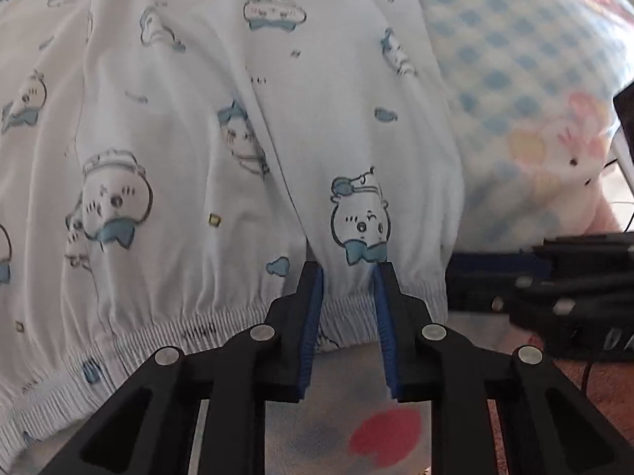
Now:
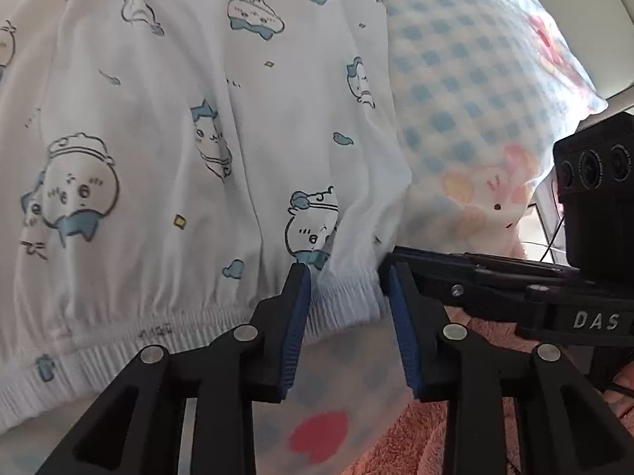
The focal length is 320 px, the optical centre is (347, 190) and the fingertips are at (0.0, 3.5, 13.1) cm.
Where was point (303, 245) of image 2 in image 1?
[352, 234]
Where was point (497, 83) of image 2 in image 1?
[545, 30]
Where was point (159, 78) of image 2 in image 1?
[182, 89]
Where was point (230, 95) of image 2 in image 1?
[255, 92]
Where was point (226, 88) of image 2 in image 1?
[250, 87]
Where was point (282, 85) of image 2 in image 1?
[312, 72]
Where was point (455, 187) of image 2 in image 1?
[524, 146]
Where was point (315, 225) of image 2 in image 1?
[361, 211]
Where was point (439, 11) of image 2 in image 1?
out of view
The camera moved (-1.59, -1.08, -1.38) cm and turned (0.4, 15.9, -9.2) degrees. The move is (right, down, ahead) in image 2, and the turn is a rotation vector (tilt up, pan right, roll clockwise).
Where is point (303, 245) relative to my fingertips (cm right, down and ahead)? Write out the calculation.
Same point in image 1: (352, 234)
Lens distortion: small
Without the rotation = (352, 234) rotated by (-0.4, -15.9, 9.2) degrees = (254, 231)
Disparity in x = 254 - 303 = -49 px
Pixels from centre = 254 - 347 = -93 px
Depth = (focal length * move right - pixels from centre * move ahead) / disparity = (320 * (-1.59) - (-93) * (-1.38)) / (-49) = (-508.8 - 128.34) / (-49) = -637.14 / (-49) = 13.0 cm
Right of the camera = (x - centre x) * depth / focal length = (303 - 347) * 13.0 / 320 = -1.8 cm
Down from the camera = (y - centre y) * depth / focal length = (245 - 190) * 13.0 / 320 = 2.2 cm
From the fingertips = (right, down, depth) - fingertips = (-1.8, 2.2, 13.0) - (0.0, 3.5, 13.1) = (-1.8, -1.3, -0.1) cm
Is that point where the fingertips would close? maybe
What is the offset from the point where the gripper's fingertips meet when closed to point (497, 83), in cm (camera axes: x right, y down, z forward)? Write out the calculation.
Same point in image 1: (545, 30)
Lens distortion: too large to triangulate
Depth by eye: about 26.7 cm
Right of the camera: about 14.3 cm
Down from the camera: about -10.2 cm
From the fingertips = (right, down, depth) - fingertips = (14.3, -10.2, 26.7) - (0.0, 3.5, 13.1) = (14.3, -13.7, 13.6) cm
Is that point where the fingertips would close? no
